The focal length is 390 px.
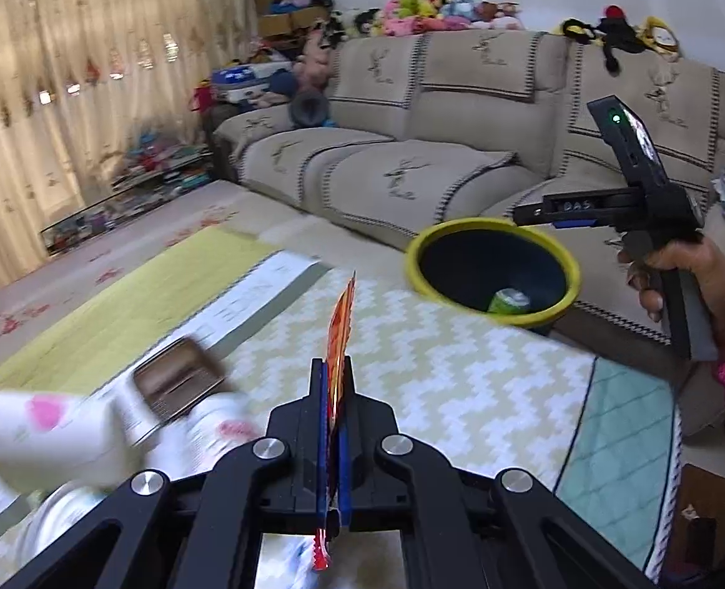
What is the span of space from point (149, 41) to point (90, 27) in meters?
0.469

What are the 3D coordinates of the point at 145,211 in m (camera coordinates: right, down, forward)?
(-1.360, -0.521, 2.096)

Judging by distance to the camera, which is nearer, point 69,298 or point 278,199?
point 69,298

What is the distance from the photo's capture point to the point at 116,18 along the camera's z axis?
5.501ft

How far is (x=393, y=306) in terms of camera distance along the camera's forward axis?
35.7cm

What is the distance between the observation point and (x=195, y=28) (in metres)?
2.087

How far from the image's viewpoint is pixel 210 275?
0.407m

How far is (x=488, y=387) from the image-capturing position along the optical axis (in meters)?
0.271

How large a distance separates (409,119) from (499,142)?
1.718 feet

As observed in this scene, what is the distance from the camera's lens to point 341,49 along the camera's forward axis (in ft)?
6.462

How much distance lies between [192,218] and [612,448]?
6.830ft

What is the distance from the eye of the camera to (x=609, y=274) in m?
0.799

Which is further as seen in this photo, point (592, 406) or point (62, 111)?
point (62, 111)

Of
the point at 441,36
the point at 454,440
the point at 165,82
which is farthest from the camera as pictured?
the point at 165,82

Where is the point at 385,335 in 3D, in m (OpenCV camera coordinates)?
(0.020, 0.035, 0.328)

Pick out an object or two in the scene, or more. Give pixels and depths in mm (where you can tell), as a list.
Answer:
- red wrapper (341, 330)
- yellow-rimmed bin (493, 274): 590 mm

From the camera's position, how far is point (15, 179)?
66.73 inches

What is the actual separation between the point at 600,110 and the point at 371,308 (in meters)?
0.273
